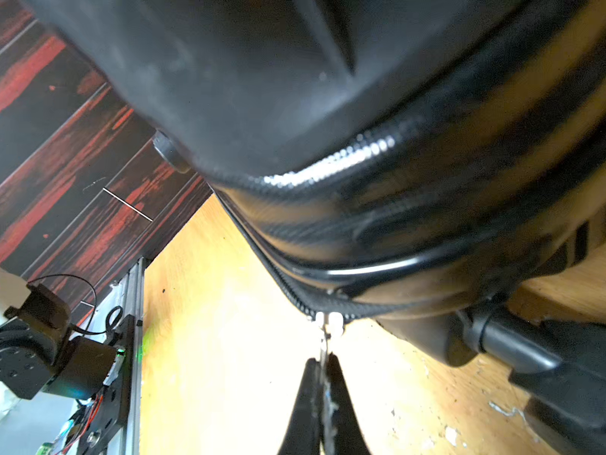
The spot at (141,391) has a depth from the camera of 12 inches.
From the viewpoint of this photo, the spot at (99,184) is 22 inches away.
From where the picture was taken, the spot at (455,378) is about 5 inches away.
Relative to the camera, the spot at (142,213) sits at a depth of 24 inches.
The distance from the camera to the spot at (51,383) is 13 inches.
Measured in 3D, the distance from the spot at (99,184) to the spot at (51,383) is 15 inches.
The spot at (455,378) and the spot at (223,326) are 9 inches apart.
